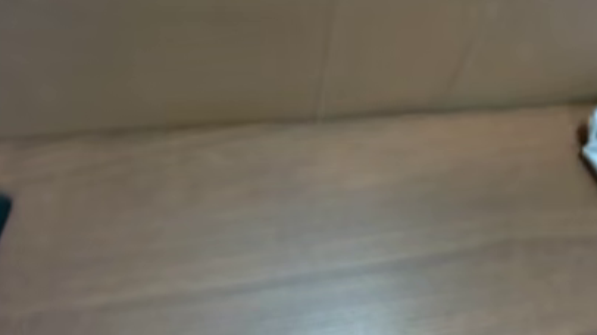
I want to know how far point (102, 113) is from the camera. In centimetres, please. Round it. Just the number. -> 46
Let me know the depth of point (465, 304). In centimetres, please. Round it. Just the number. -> 41
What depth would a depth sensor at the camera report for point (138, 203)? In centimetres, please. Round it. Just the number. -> 44
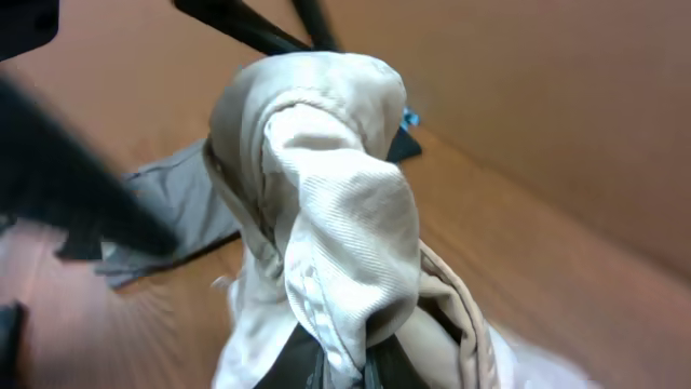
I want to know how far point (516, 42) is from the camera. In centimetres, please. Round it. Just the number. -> 44
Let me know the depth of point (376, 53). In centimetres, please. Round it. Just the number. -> 74
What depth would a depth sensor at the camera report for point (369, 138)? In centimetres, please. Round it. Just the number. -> 9
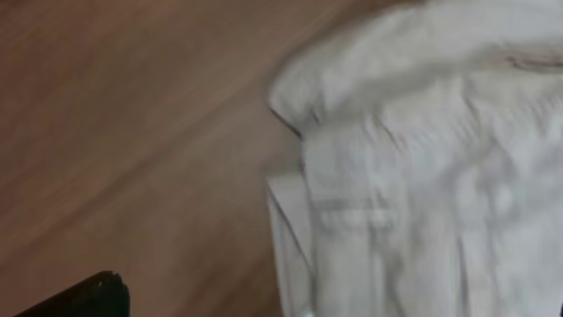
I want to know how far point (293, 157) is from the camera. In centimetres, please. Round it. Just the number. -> 33
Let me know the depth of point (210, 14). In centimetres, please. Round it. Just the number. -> 35
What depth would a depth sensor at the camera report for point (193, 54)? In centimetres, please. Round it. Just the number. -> 34
